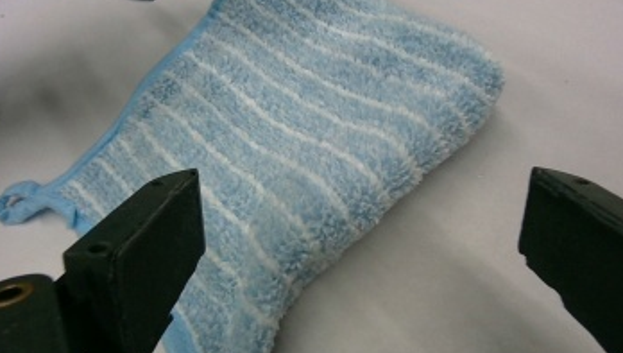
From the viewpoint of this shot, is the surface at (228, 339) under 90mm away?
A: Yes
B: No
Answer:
B: No
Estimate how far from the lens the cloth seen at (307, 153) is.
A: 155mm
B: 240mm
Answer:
A: 155mm
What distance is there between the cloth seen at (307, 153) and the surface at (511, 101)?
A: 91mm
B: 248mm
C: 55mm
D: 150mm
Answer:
A: 91mm
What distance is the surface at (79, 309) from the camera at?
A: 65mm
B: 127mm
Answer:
A: 65mm
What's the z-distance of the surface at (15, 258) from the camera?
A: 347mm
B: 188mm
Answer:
B: 188mm
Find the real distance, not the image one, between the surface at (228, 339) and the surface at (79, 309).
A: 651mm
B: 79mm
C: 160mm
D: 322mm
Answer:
B: 79mm
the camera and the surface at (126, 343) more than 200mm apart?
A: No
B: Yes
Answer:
A: No
